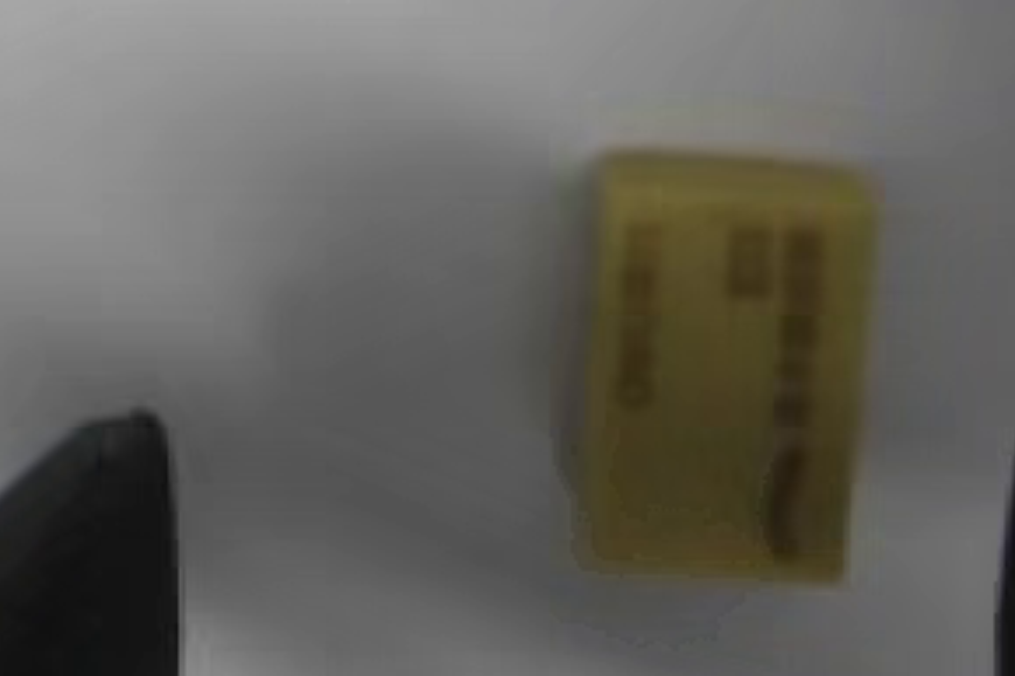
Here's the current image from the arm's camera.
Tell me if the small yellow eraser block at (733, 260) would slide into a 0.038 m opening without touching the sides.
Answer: Yes
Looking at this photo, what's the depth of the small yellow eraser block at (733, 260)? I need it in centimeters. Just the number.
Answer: 13.4
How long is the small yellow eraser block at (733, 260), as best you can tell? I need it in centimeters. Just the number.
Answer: 3.4
